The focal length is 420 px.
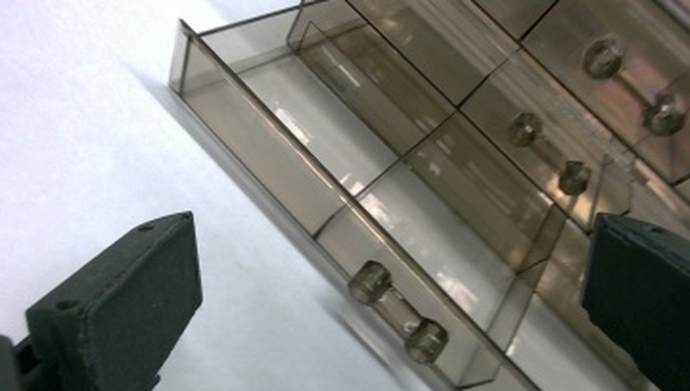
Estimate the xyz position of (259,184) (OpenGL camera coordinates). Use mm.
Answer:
(-31, 4, -151)

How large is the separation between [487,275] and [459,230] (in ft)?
0.07

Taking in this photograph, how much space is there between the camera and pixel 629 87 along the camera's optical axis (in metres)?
0.13

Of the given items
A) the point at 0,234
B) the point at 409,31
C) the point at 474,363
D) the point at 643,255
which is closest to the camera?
the point at 643,255

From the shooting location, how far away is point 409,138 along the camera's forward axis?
0.19 meters

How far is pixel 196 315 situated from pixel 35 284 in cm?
3.9

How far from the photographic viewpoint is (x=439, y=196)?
190 mm

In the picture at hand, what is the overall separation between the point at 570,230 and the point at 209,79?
0.15 metres

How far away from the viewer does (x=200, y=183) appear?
140mm

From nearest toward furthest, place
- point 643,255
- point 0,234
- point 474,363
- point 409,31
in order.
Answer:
point 643,255 → point 0,234 → point 474,363 → point 409,31

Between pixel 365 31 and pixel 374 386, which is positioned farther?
pixel 365 31

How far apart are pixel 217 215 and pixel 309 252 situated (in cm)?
3.3

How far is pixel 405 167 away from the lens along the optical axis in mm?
193

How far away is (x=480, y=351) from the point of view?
0.12m

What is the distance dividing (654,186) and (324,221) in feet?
0.37

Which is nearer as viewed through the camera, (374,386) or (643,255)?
(643,255)

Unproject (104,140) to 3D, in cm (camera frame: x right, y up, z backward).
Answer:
(-7.6, 1.7, -13.3)

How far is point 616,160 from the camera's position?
0.14m

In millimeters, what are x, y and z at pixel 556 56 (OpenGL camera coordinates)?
(72, 47, -139)

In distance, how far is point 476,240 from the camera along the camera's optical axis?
18.8cm

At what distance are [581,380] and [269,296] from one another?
0.14 meters

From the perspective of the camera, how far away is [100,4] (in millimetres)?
162

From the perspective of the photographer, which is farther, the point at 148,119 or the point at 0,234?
the point at 148,119
